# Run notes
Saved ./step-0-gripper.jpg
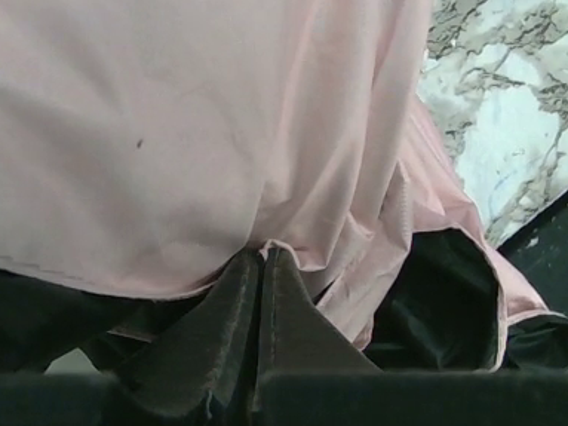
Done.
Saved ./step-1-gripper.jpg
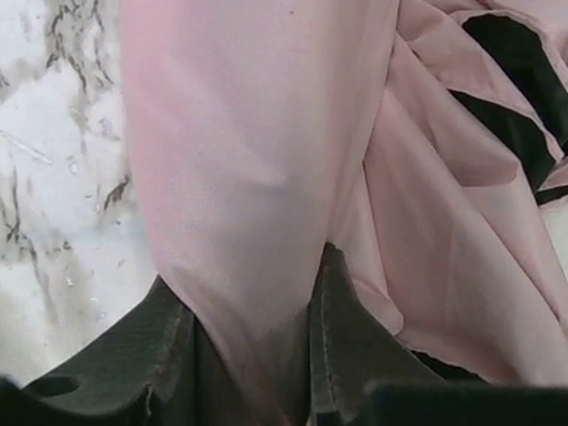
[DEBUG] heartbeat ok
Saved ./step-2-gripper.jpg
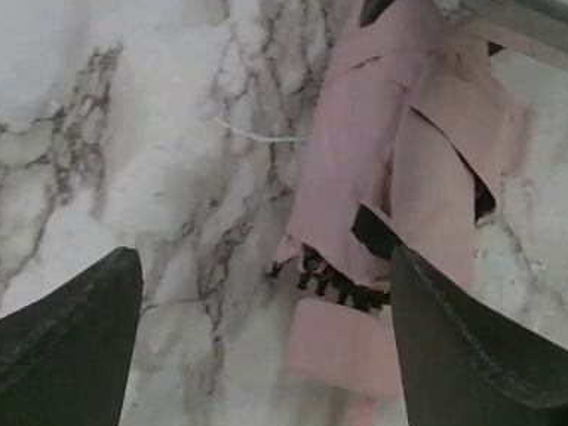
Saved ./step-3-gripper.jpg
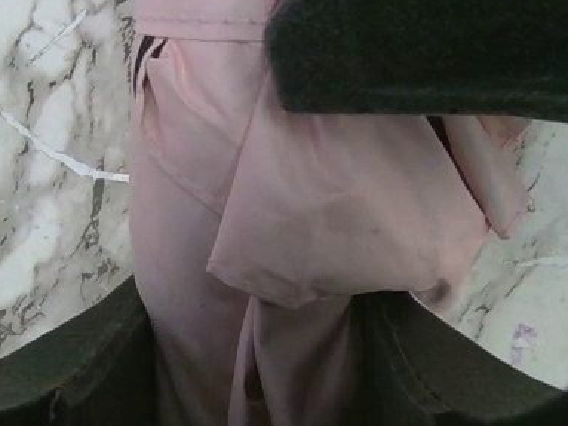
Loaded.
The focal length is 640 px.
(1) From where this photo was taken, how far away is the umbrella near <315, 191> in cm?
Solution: About 9.0 centimetres from the camera.
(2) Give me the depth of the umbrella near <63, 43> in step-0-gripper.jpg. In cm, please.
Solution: The depth is 8.2 centimetres.
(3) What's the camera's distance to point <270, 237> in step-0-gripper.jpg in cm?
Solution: Maybe 12.7 centimetres.
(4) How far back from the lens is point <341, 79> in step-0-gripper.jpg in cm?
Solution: The depth is 11.5 centimetres.
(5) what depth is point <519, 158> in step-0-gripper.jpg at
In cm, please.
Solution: Roughly 23.1 centimetres.
